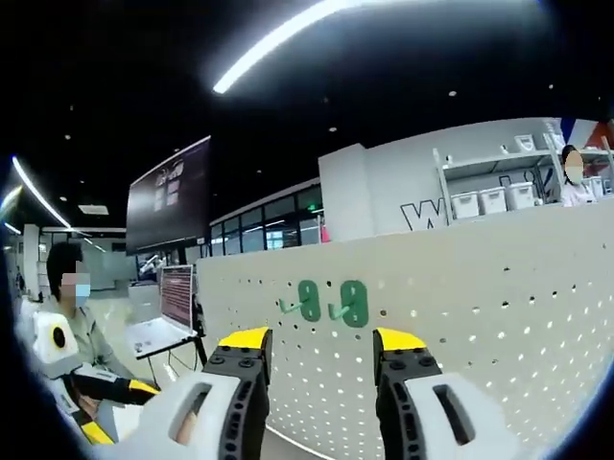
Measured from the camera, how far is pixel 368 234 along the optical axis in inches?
100.75

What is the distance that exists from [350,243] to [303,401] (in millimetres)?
227

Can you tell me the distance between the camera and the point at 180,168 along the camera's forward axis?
0.556m

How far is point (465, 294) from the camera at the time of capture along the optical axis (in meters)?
0.117

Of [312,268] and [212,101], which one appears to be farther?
[212,101]

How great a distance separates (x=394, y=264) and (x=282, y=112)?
2499 millimetres

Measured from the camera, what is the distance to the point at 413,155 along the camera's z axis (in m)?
2.397

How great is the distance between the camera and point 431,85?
1.519 m

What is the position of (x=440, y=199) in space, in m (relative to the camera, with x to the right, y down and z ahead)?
(1.535, -0.454, 2.199)

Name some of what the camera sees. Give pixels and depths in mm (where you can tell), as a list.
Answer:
- laptop (164, 321): 636 mm
- seated person (72, 325)

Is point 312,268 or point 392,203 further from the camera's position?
point 392,203

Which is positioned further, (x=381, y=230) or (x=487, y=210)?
(x=381, y=230)

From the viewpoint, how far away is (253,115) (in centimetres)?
205.2

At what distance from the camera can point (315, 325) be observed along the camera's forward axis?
0.196m

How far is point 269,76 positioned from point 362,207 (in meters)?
1.955

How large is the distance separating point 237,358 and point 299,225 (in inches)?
150.52

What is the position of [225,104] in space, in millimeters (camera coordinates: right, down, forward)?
(-1044, -1476, 1761)

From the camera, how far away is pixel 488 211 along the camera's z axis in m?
1.411
